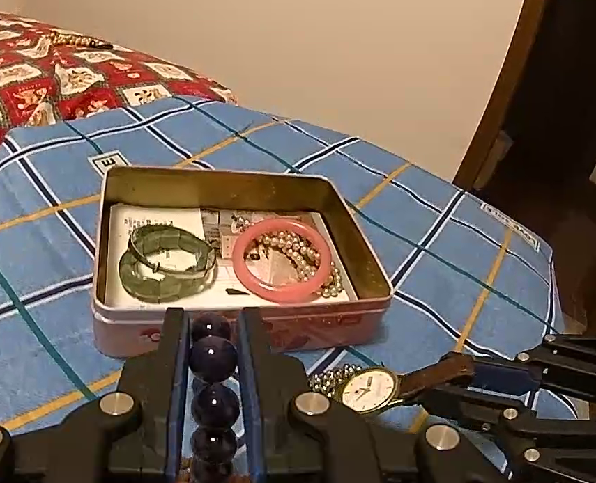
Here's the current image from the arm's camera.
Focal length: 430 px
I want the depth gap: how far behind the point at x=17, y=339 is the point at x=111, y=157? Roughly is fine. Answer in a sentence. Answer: In this image, the point at x=111, y=157 is behind the point at x=17, y=339 by roughly 164 millimeters.
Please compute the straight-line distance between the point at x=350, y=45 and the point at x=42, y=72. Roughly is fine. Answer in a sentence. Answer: Measured in 3D, the distance from the point at x=350, y=45 to the point at x=42, y=72 is 1037 millimeters.
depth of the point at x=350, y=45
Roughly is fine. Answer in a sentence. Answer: From the lens, the point at x=350, y=45 is about 1290 millimeters away.
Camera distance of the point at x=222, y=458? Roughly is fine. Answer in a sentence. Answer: In this image, the depth of the point at x=222, y=458 is roughly 110 millimeters.
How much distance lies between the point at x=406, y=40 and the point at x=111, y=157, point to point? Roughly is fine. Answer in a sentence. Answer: In the real scene, the point at x=406, y=40 and the point at x=111, y=157 are separated by 1126 millimeters, point to point.
